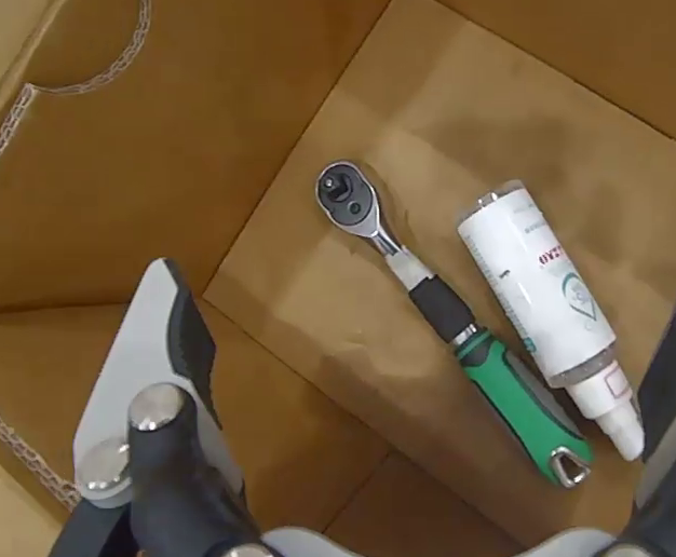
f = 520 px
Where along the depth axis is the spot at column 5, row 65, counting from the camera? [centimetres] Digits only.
17.1
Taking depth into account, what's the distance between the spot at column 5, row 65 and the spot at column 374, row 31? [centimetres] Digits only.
17.6
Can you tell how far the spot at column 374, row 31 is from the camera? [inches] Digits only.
11.1
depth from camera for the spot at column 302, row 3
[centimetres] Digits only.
22.8
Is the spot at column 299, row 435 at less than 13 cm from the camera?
no
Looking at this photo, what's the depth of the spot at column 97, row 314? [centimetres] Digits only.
26.1
